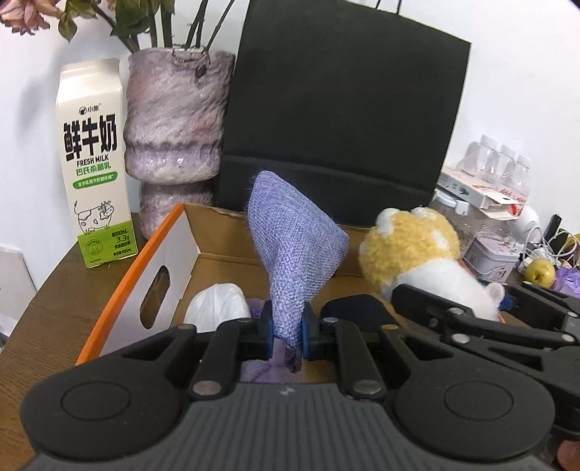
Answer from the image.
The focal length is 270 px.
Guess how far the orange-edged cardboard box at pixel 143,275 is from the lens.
192 mm
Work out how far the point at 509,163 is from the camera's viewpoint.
393 mm
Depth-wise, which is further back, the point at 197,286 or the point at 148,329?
the point at 197,286
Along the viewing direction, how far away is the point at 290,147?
277 mm
